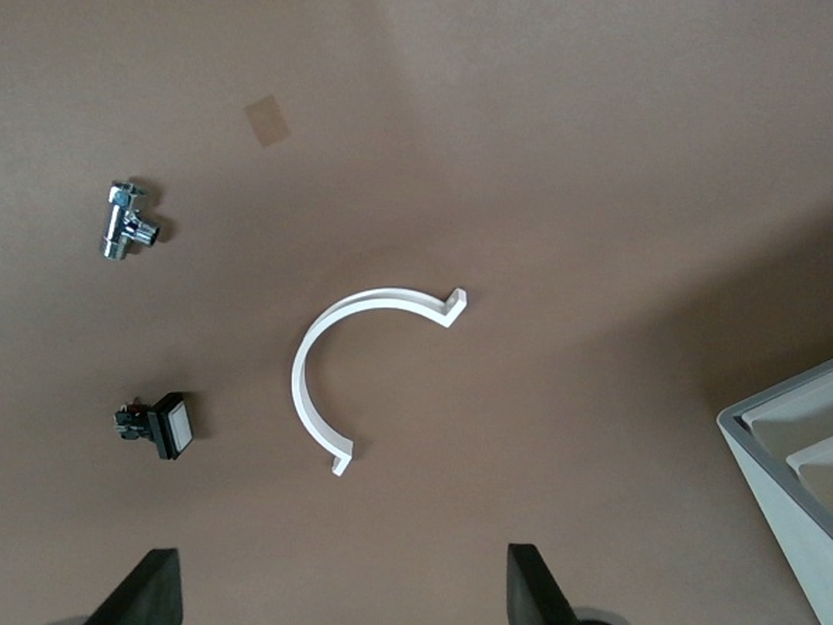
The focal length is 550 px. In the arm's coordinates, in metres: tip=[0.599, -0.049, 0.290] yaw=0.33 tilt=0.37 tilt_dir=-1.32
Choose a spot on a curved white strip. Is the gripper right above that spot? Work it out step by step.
Curved white strip: pixel (392, 298)
Going straight down, the gripper lands at: (379, 261)
Offset right in the image ≈ 0.010 m
Offset up in the image ≈ -0.027 m
Image right, in the arm's axes = (cos(yaw), sin(yaw)) = (cos(0.33), sin(0.33)) = (0.946, 0.324)
Image up, in the arm's axes = (-sin(yaw), cos(yaw)) = (-0.324, 0.946)
Move = offset right × image right + offset up × image up = 0.010 × (0.946, 0.324) + (-0.027) × (-0.324, 0.946) = (0.018, -0.022) m
Target = tip + move = (0.599, -0.049) + (0.018, -0.022) = (0.617, -0.071) m
Length of the move = √(0.018² + (-0.022)²) = 0.028 m
Lined up (within 0.02 m)? 0.028 ≥ 0.02, so no
